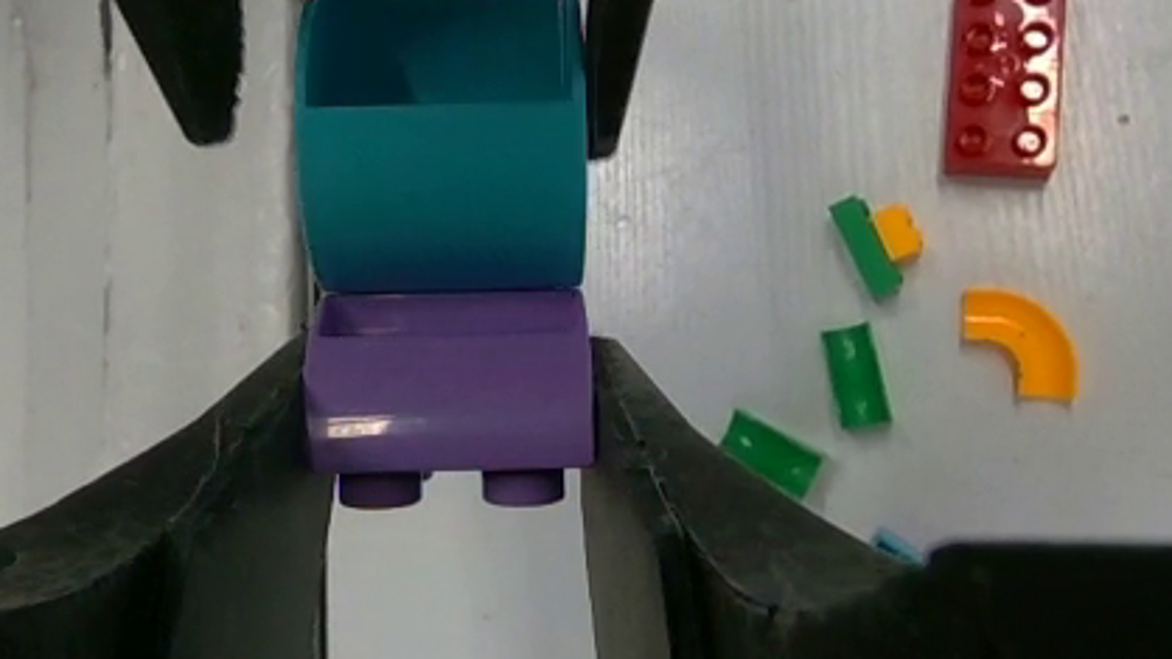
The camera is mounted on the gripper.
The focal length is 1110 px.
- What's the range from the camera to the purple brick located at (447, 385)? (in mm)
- 118 mm.
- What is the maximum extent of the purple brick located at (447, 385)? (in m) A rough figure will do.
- 0.03 m.
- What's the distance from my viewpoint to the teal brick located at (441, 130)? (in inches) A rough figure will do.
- 5 in.
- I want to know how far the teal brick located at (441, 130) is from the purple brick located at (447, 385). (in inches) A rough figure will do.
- 1 in.
